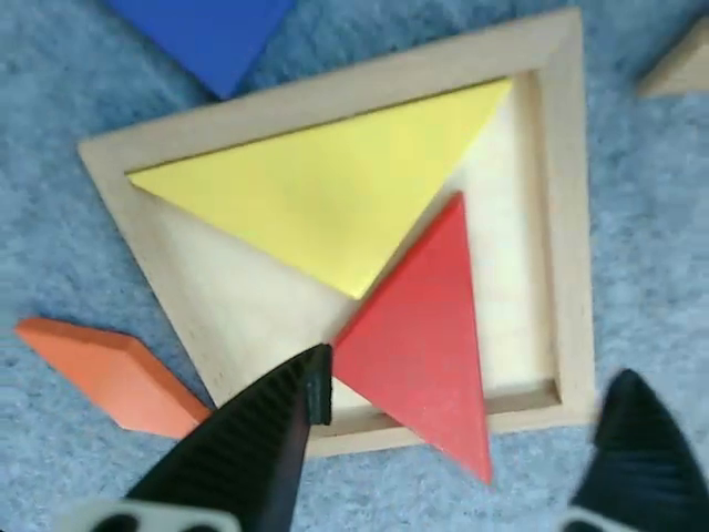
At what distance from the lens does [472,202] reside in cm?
13.4

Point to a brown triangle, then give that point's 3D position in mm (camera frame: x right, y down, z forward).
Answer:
[682, 62], at (68, -44, 107)

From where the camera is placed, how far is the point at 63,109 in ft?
0.437

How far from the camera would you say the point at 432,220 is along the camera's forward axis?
134mm

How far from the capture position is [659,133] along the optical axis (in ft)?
0.400

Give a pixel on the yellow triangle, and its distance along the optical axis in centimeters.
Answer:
(331, 200), 12.7 centimeters

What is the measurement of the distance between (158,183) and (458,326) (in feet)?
0.295

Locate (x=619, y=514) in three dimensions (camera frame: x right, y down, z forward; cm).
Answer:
(3.8, 3.7, 7.5)

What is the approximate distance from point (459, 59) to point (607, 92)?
38 mm

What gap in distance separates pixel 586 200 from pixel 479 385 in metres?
0.064

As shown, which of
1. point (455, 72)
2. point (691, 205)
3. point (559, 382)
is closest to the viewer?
point (455, 72)

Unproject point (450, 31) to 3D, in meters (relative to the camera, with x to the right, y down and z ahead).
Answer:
(0.019, -0.053, 0.113)

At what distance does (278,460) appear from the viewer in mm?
88

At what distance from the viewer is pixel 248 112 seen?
0.388ft

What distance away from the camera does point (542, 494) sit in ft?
0.637

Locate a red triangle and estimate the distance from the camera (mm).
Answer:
(427,345), 148 mm

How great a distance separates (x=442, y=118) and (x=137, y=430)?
0.498 ft

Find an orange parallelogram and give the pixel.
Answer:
[105, 371]

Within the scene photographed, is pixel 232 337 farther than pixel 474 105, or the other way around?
pixel 232 337

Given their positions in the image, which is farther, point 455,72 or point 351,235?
point 351,235

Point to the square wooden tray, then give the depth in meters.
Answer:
(563, 223), 0.126 meters

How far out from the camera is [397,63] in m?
0.110
